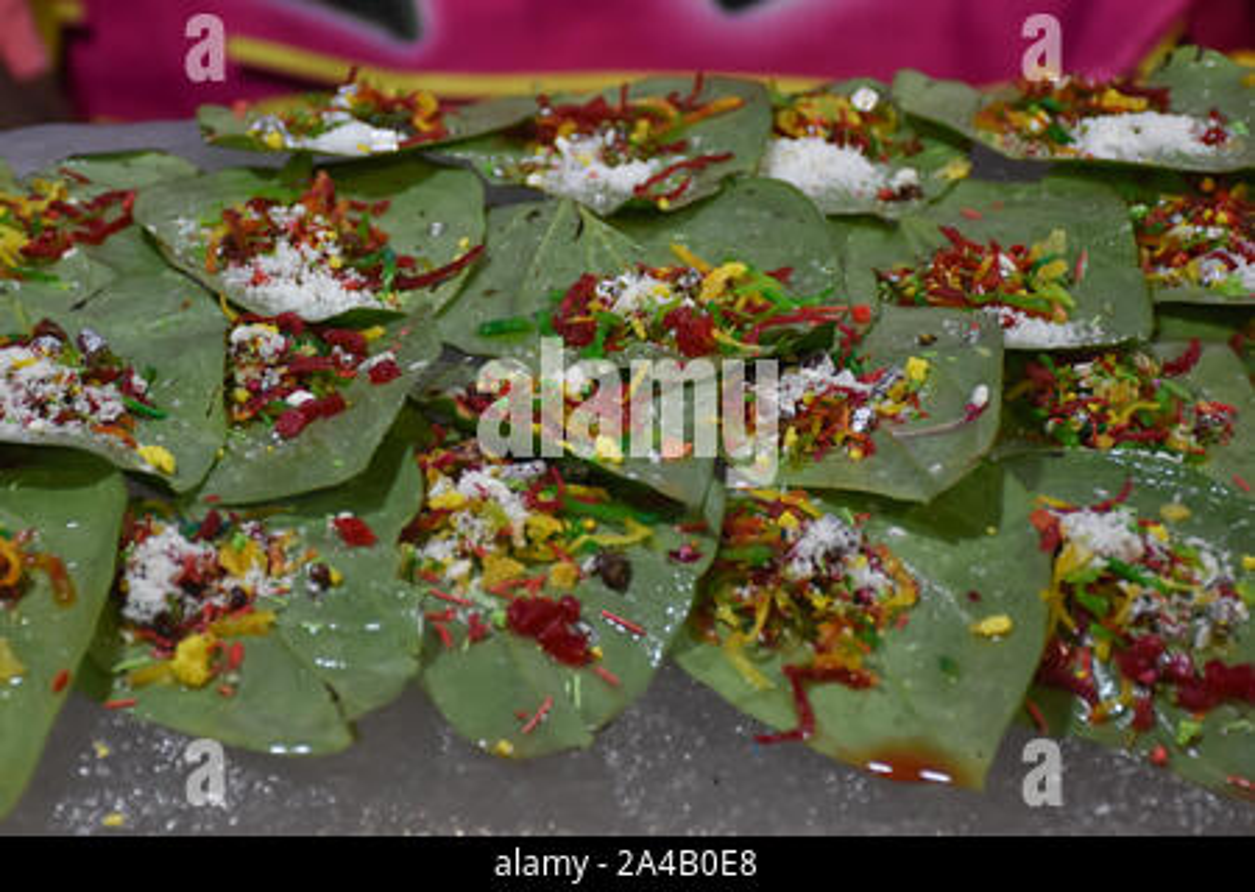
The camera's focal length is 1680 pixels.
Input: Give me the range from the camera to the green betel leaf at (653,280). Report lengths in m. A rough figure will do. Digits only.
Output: 0.54
